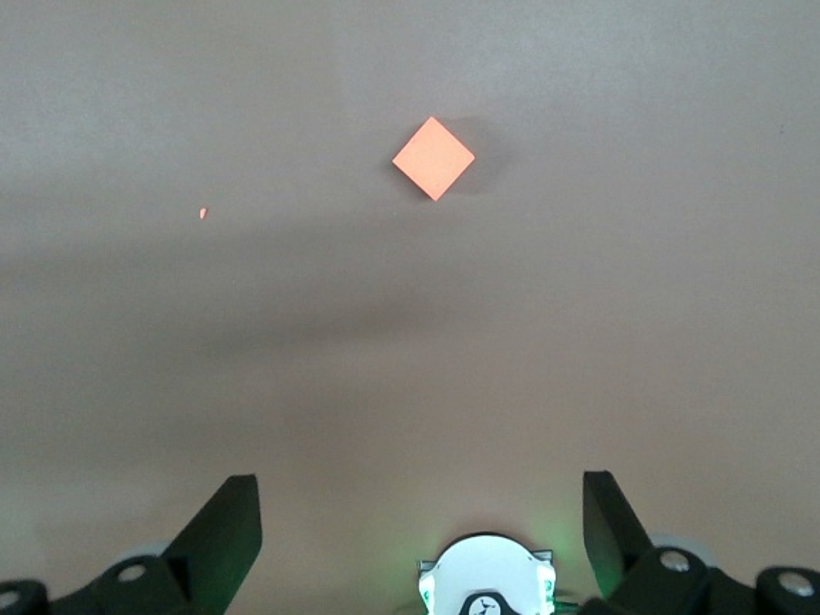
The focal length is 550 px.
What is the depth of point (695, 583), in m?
0.098
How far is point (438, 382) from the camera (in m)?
0.685
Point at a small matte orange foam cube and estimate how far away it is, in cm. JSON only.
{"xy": [434, 158], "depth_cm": 55.0}
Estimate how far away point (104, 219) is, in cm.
63.2
